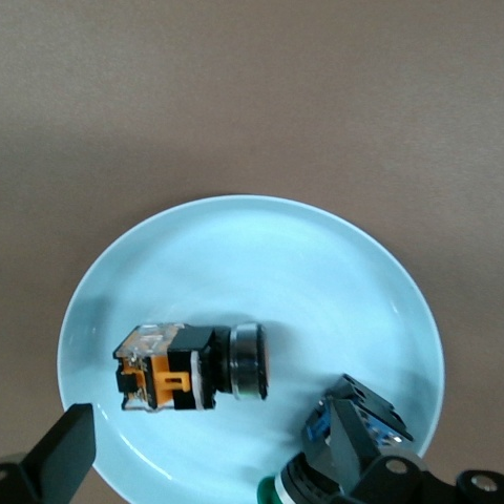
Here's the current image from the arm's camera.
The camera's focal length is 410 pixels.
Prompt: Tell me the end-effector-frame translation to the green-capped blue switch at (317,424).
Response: Right: 4.8 cm, then down: 2.3 cm, then forward: 3.2 cm.

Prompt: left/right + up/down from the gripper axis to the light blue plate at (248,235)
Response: Right: 1.4 cm, then up: 6.9 cm.

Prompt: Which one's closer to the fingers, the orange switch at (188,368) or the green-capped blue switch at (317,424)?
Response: The orange switch.

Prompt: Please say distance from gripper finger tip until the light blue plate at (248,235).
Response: ~8.0 cm.

